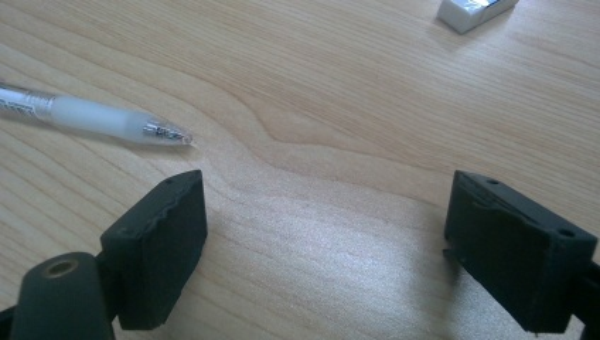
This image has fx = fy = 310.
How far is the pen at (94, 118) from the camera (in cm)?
12.2
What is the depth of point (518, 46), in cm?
14.5
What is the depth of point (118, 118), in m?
0.11
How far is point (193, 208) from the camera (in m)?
0.08
